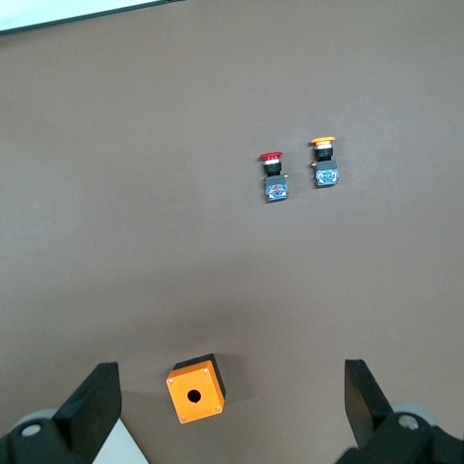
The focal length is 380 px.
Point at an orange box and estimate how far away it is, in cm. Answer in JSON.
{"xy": [194, 380], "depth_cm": 60.2}
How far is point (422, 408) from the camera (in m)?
0.659
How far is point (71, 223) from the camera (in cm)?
65.5
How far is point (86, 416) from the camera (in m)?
0.119
